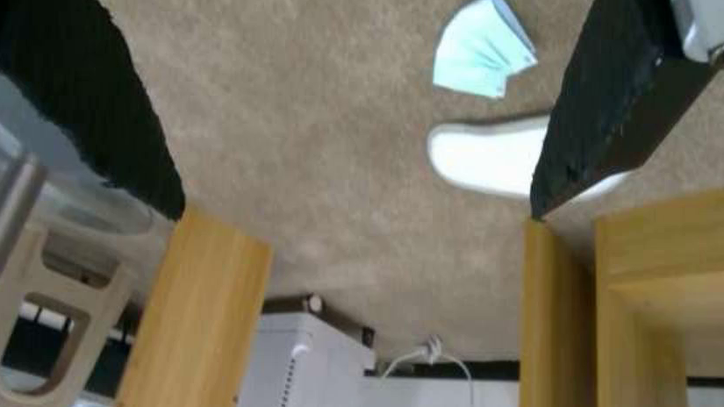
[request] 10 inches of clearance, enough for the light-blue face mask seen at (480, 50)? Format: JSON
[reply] {"estimate": true}
